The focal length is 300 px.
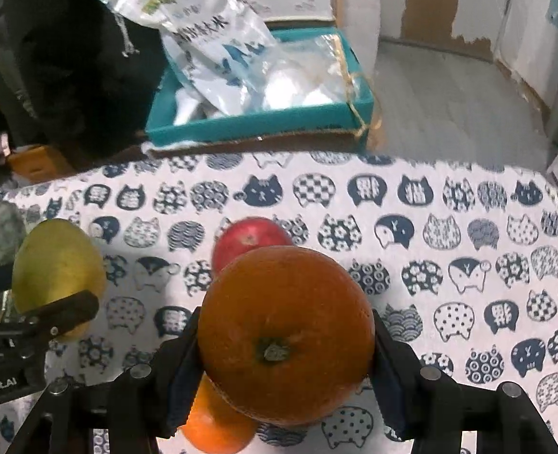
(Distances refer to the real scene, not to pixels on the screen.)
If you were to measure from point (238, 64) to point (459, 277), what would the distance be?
0.43 meters

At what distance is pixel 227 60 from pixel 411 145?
647mm

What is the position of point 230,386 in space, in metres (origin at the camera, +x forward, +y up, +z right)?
(0.079, -0.048, -0.015)

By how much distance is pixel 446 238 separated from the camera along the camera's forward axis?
10.14 inches

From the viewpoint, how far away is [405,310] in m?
0.23

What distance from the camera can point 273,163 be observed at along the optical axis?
299 millimetres

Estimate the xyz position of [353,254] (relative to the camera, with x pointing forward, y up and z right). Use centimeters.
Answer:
(26.5, -2.5, 6.8)

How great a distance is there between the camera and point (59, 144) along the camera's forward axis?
1.613 ft

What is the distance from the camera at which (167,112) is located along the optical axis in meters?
0.47

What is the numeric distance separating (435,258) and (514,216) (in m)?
0.12

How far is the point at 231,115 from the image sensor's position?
1.301ft

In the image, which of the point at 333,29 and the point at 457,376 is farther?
the point at 333,29

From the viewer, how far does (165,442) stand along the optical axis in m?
0.19

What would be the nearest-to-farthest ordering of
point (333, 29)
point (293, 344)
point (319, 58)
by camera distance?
1. point (293, 344)
2. point (319, 58)
3. point (333, 29)

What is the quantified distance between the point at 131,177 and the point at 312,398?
0.32m

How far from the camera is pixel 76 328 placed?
13.5 centimetres

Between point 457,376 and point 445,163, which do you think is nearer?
point 457,376

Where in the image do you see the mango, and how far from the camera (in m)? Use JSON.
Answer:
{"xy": [58, 273], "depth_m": 0.134}
